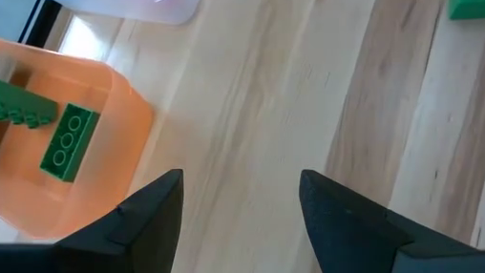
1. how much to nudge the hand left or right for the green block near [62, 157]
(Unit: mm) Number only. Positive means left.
146
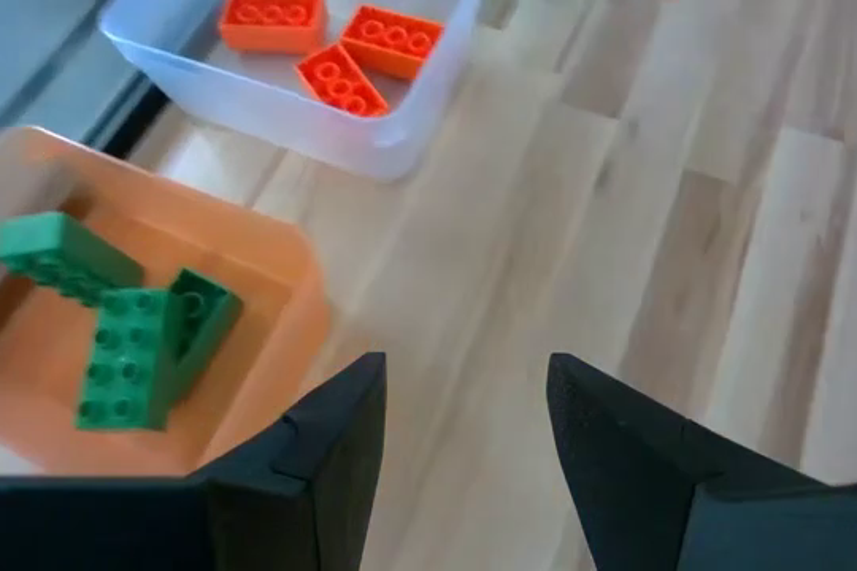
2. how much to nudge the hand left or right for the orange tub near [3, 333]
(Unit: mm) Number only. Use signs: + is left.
246
